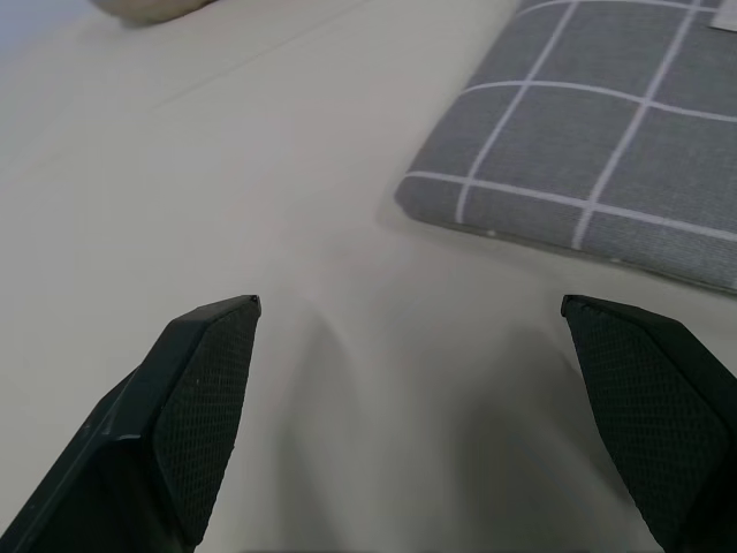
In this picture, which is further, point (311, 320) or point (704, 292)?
point (311, 320)

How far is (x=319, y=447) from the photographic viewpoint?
0.115m

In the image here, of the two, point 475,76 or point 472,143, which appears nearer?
point 472,143

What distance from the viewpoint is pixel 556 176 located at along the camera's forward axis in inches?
4.84

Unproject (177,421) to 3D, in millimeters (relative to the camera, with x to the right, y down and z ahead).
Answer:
(-26, 20, 63)

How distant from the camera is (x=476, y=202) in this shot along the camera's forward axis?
5.18 inches

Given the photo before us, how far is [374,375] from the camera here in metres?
0.122

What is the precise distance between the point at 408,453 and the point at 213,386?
2.15 inches

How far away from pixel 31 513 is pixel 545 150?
133mm

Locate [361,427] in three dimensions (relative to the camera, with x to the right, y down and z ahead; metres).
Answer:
(-0.002, 0.038, 0.115)

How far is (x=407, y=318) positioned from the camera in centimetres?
12.9

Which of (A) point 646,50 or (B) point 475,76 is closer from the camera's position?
(A) point 646,50

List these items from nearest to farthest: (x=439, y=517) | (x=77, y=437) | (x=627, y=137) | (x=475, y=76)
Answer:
(x=77, y=437)
(x=439, y=517)
(x=627, y=137)
(x=475, y=76)

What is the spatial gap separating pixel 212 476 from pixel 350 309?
70mm

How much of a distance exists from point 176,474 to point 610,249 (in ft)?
0.350

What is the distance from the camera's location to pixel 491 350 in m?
0.116

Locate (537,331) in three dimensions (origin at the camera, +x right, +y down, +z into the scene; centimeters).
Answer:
(4.3, 1.3, 11.5)

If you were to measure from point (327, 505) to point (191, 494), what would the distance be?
4.9 cm

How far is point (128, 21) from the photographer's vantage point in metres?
0.439

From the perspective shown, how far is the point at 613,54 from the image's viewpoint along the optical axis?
0.466ft

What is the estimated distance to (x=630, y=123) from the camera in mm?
125

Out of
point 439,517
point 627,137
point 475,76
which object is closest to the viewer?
point 439,517

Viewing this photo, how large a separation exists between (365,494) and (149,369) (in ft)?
0.206
